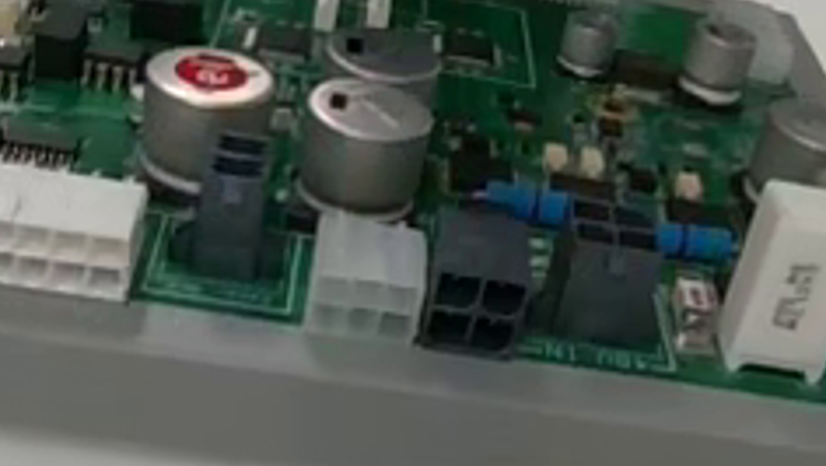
### gripper aperture needed for the white connector near x=355, y=278 (centimetres)? Leave out the unit.
1.4

### Calculate the distance from the white connector near x=355, y=278 to the white block near x=799, y=271. (in centimetres) Leave out the unit.
5.8

